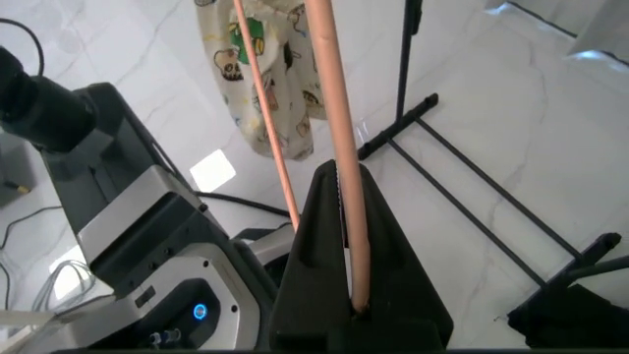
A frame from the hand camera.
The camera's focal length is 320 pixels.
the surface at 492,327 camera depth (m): 0.921
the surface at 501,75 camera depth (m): 1.260
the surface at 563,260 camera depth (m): 0.955
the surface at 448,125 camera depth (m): 1.216
